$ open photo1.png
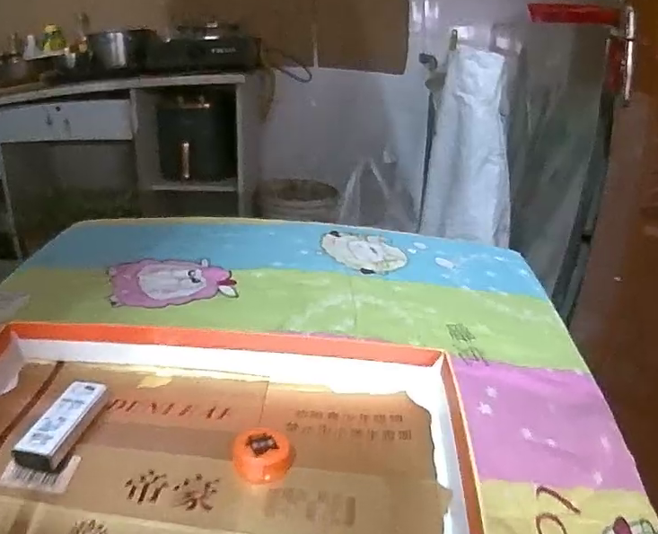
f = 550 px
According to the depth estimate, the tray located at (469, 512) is 237 millimeters from the camera.
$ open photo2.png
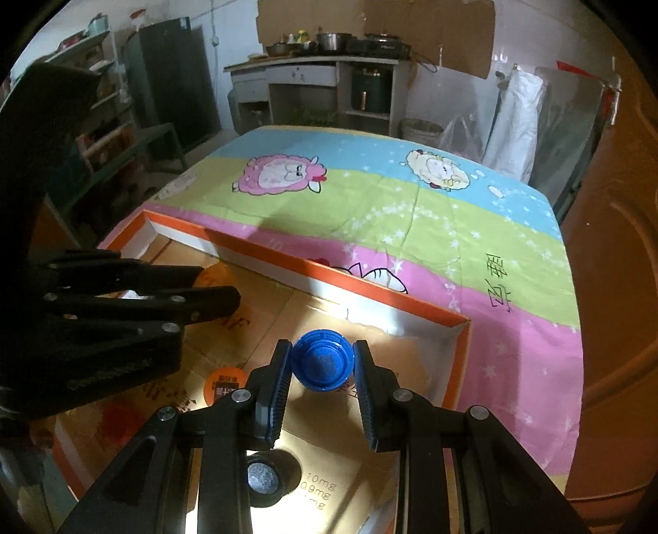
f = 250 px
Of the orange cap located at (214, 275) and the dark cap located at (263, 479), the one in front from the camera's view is the dark cap.
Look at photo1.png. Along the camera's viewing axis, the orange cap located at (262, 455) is 263 millimeters out.
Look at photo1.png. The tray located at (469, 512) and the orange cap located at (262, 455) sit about 106 millimeters from each other.
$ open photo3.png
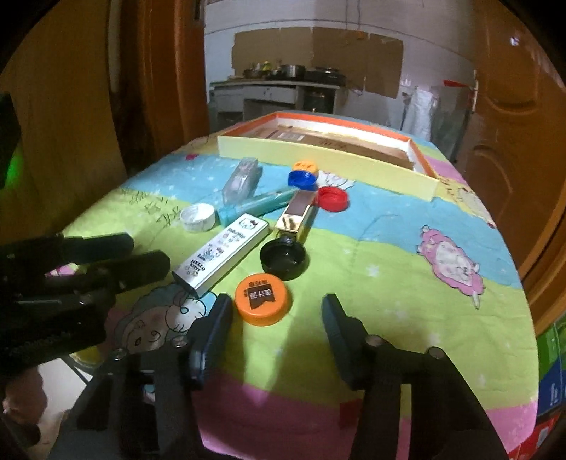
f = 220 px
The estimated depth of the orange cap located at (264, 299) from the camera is 115 millimeters.
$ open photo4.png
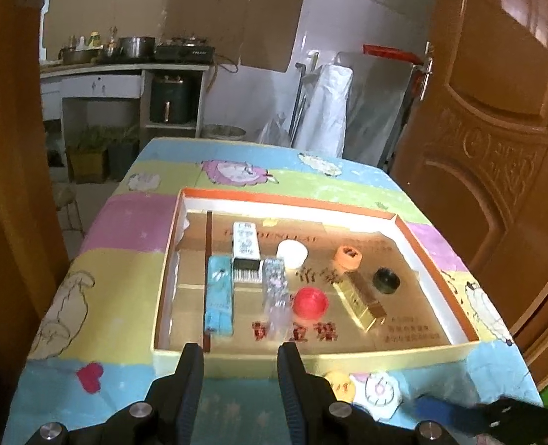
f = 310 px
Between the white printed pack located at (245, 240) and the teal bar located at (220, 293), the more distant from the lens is the white printed pack.
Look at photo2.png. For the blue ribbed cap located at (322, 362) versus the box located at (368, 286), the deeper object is the box.
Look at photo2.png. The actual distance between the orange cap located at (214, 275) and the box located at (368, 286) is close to 95 millimeters.
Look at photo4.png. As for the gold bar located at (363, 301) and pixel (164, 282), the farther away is the gold bar located at (363, 301).
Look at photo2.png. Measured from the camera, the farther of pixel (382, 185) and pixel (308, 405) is pixel (382, 185).
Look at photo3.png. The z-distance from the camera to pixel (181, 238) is 167 millimeters.
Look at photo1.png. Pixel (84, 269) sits 504 millimeters from the camera.
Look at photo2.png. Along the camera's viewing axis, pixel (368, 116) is 1232 millimeters out.
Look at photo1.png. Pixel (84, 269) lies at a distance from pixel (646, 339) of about 804 millimeters.
